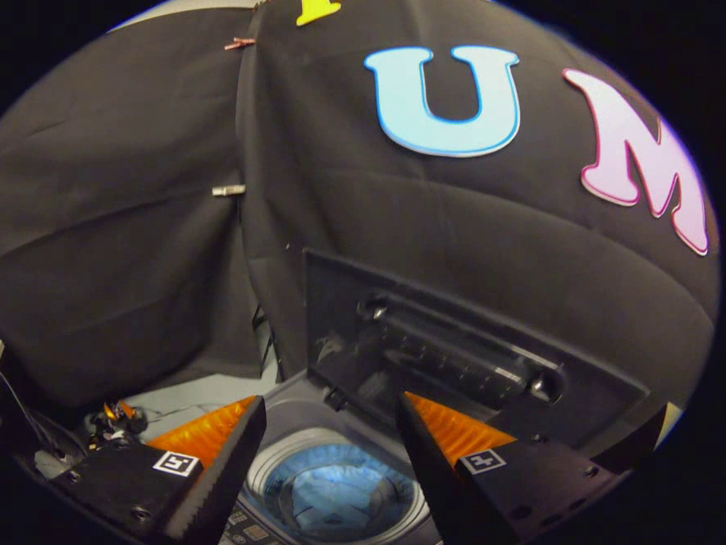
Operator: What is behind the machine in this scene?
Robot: Behind the machine is a backdrop of dark fabric with colourful letters on it.
Operator: The surface at (x=472, y=458) closer than 0.027 m to the lens?
Robot: nope
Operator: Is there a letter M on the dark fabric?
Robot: Yes, a pink letter M is on the dark fabric.
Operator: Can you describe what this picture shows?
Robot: Two gripper fingers with orange inner parts reach towards an open top-loading washing machine with blue fabric inside, in front of a dark cloth backdrop with large colourful letters.
Operator: How far into the scene is the small grey top-loading washing machine @ (x=303, y=395), counting from the camera, in m?
Robot: 0.323
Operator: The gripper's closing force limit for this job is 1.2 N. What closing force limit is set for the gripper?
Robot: The closing force limit is 1.2 N.
